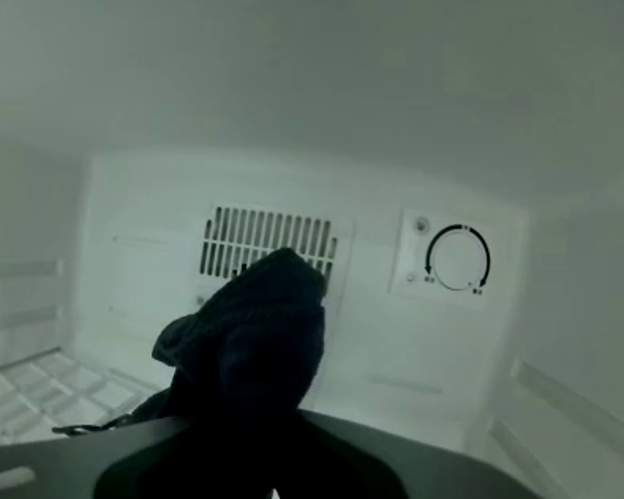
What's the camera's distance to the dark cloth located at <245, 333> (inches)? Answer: about 3.3 inches
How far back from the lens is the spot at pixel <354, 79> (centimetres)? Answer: about 8.3 centimetres
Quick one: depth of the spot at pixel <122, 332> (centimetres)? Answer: about 14.5 centimetres
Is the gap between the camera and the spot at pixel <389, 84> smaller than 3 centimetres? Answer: no
